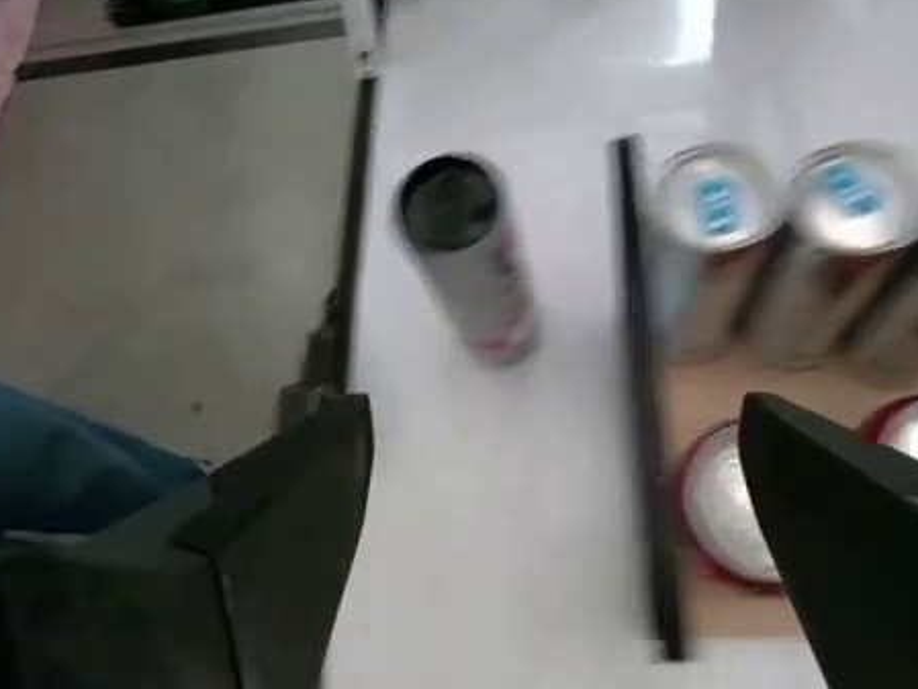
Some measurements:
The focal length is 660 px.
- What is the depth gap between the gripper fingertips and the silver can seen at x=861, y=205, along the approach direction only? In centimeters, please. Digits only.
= 15.6
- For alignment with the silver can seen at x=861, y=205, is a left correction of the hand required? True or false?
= false
